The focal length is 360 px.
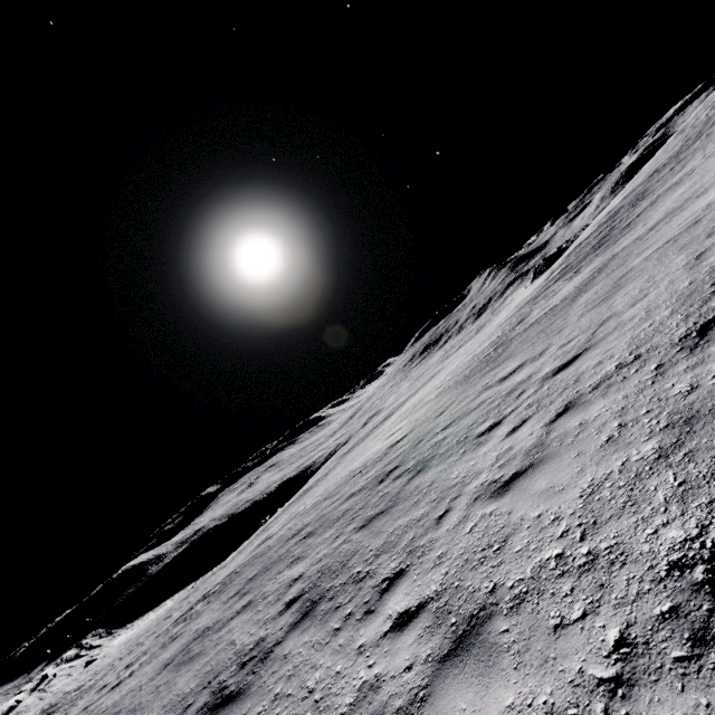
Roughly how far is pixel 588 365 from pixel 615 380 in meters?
1.48

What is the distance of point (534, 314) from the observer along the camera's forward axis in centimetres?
1836

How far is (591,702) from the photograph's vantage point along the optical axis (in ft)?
7.29

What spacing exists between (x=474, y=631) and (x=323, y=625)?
329cm

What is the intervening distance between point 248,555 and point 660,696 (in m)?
18.3

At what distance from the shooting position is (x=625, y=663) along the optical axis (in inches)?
89.4

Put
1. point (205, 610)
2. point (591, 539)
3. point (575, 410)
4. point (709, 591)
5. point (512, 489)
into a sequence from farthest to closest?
1. point (205, 610)
2. point (575, 410)
3. point (512, 489)
4. point (591, 539)
5. point (709, 591)

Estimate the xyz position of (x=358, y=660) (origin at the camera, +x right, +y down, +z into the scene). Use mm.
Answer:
(7, 3672, 4328)

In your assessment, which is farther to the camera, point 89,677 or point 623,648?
point 89,677

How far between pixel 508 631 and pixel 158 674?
1088 cm

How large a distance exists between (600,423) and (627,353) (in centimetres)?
215

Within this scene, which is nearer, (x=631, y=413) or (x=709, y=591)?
(x=709, y=591)

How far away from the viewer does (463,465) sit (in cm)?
746

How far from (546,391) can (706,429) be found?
4224mm

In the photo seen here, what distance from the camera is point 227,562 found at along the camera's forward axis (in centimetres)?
4947

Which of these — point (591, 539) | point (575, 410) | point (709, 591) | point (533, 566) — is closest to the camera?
point (709, 591)

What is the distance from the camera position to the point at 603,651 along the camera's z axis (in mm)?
2418

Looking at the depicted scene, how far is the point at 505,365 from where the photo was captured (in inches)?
506

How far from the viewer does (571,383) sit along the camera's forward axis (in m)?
6.96

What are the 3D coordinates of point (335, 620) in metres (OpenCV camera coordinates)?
(-0.34, 4.09, 5.55)

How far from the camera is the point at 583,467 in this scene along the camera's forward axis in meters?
4.34

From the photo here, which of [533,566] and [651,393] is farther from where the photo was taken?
[651,393]

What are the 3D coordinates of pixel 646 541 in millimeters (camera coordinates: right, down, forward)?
(2335, 1486, 2891)
